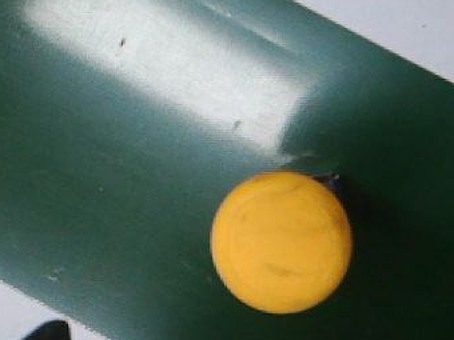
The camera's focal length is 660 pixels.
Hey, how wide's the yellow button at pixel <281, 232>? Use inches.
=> 1.3 in
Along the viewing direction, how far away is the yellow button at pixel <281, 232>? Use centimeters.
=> 15.2 cm
